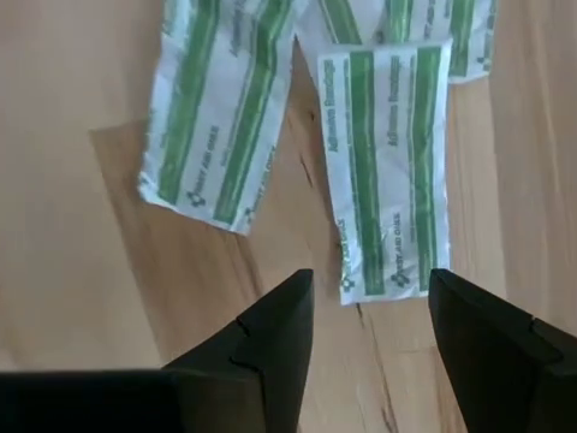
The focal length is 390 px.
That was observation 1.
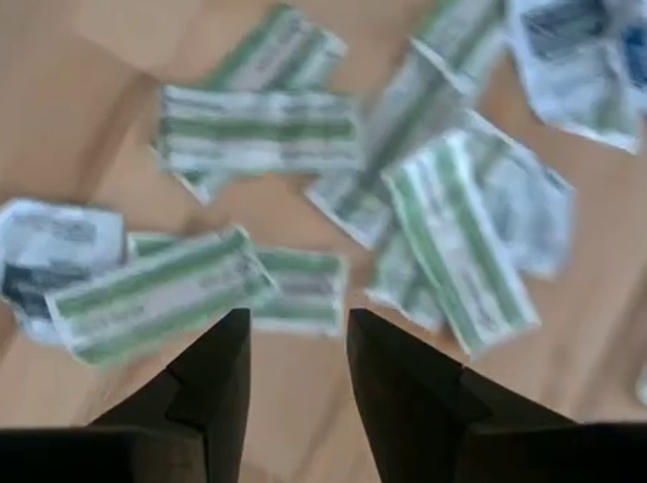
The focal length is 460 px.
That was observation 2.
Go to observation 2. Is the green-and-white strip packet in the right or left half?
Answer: Left
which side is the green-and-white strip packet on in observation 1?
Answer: Right
